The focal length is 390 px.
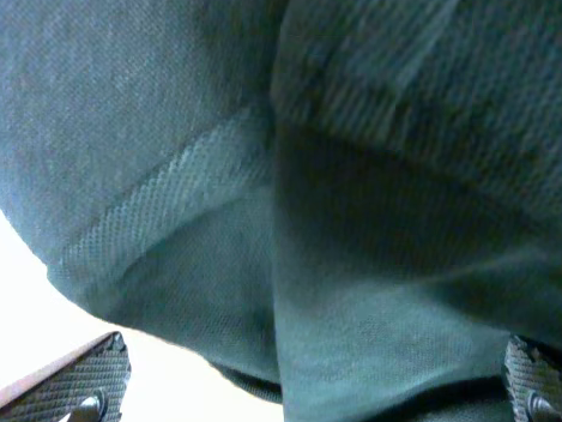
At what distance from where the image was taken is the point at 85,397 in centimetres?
8.3

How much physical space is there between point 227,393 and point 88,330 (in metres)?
0.057

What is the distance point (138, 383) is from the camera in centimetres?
14.3

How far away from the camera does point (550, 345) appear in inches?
3.02

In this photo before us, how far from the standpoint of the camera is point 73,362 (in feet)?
0.261

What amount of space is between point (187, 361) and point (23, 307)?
5.2cm

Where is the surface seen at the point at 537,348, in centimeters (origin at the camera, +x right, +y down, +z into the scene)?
(5.4, 2.9, 7.7)

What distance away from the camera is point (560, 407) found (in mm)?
69

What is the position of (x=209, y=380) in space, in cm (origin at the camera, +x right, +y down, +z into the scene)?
(-2.6, 6.2, 14.5)

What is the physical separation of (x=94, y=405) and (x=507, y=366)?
0.312 ft

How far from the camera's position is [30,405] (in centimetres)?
6.8

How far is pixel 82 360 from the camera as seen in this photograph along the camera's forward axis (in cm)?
8.2

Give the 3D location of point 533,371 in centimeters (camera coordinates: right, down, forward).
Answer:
(5.4, 3.4, 7.7)

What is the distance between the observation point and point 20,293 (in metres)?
0.114

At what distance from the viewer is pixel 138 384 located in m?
0.144
